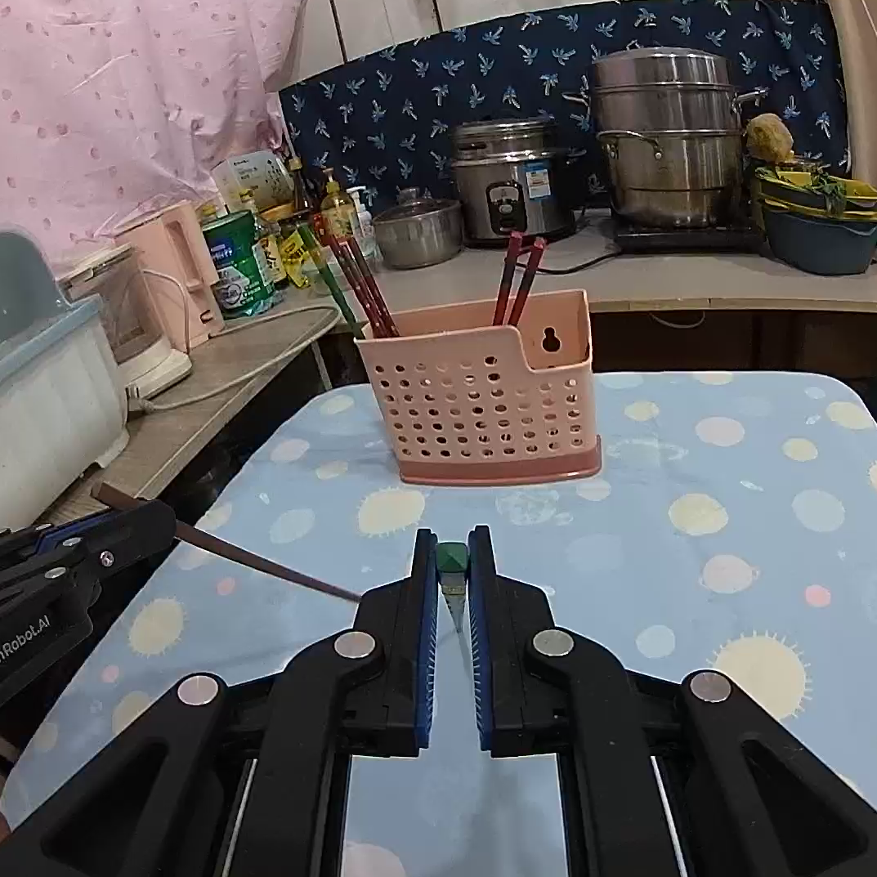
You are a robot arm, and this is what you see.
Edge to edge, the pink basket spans 7.0 in.
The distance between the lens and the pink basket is 15.9 in.
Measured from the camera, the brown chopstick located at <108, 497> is 6.4 in away.
